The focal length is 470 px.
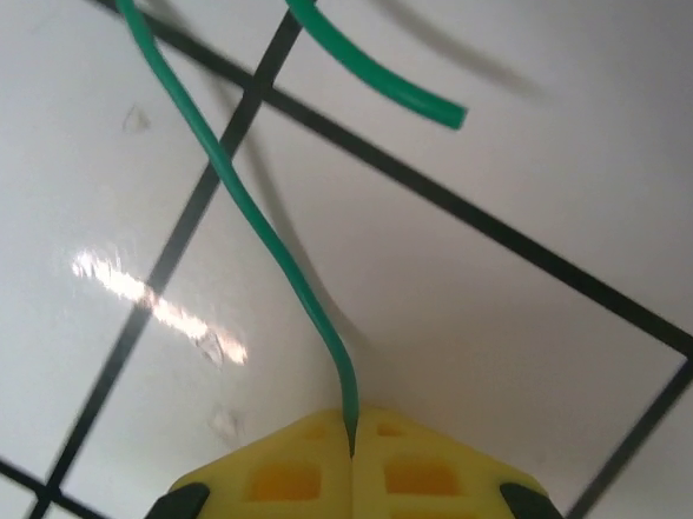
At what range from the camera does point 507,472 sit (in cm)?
6.5

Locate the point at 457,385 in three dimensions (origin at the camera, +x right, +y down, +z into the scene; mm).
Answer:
(23, 26, 94)

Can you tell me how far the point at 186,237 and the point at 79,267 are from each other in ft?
0.08

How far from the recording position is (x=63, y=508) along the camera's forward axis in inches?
4.09

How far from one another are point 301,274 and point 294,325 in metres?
0.01

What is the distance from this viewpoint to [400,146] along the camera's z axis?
8.8 cm

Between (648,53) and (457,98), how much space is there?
3.4 cm

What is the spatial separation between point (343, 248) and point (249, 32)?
4.4cm

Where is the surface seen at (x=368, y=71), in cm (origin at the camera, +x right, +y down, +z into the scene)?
(0.4, -3.4, 8.5)

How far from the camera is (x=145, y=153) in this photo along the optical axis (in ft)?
0.30

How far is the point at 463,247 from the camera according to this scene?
9.0cm

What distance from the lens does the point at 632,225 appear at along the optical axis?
0.09 m

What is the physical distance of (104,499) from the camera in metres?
0.10

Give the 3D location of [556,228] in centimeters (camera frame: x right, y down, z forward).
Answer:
(4.0, -0.6, 8.9)

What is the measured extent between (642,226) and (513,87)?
36mm

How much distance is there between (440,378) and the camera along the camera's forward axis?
94mm

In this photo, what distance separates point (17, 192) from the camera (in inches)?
3.65

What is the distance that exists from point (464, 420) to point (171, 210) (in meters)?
0.07
